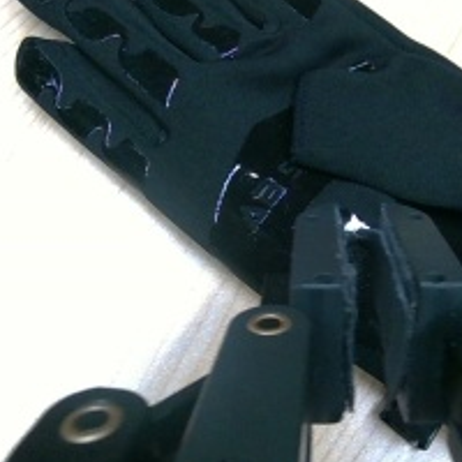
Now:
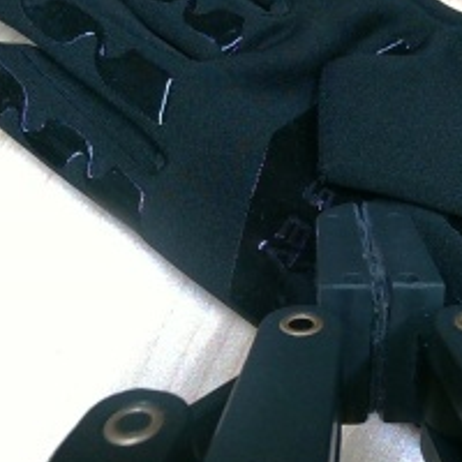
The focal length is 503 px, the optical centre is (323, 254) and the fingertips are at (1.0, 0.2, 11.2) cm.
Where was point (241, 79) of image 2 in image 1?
[234, 79]
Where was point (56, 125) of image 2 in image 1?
[83, 105]
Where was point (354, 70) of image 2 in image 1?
[326, 81]
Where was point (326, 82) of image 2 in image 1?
[303, 87]
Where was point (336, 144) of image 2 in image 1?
[307, 134]
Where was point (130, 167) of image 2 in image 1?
[139, 139]
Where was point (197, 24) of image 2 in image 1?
[202, 35]
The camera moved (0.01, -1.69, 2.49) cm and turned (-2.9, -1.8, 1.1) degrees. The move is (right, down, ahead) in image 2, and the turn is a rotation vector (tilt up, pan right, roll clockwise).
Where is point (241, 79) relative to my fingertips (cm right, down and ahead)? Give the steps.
Match in image 1: (234, 79)
Lens distortion: small
Without the rotation = (234, 79) rotated by (2.9, 1.8, -1.1) degrees = (245, 53)
Disparity in y = 53 - 79 = -26 px
Pixels from centre = 53 - 254 = -201 px
Depth = (focal length · move down - pixels from centre · move ahead) / disparity = (503 · (-1.69) - (-201) · 2.49) / (-26) = (-850.07 - (-500.49)) / (-26) = -349.58 / (-26) = 13.4 cm
Right of the camera = (x - centre x) · depth / focal length = (241 - 323) · 13.4 / 503 = -2.2 cm
Down from the camera = (y - centre y) · depth / focal length = (79 - 254) · 13.4 / 503 = -4.7 cm
From the fingertips = (right, down, depth) - fingertips = (-2.2, -4.7, 13.4) - (1.0, 0.2, 11.2) = (-3.2, -4.9, 2.2) cm
Is that point where the fingertips would close? no
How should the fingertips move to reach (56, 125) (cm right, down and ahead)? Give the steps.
Match in image 1: (83, 105)
Lens distortion: small
Without the rotation = (83, 105) rotated by (2.9, 1.8, -1.1) degrees = (95, 84)
Disparity in y = 84 - 125 = -41 px
Pixels from centre = 84 - 254 = -170 px
Depth = (focal length · move down - pixels from centre · move ahead) / disparity = (503 · (-1.69) - (-170) · 2.49) / (-41) = (-850.07 - (-423.3)) / (-41) = -426.77 / (-41) = 10.4 cm
Right of the camera = (x - centre x) · depth / focal length = (56 - 323) · 10.4 / 503 = -5.5 cm
Down from the camera = (y - centre y) · depth / focal length = (125 - 254) · 10.4 / 503 = -2.7 cm
From the fingertips = (right, down, depth) - fingertips = (-5.5, -2.7, 10.4) - (1.0, 0.2, 11.2) = (-6.5, -2.9, -0.8) cm
Is that point where the fingertips would close? no
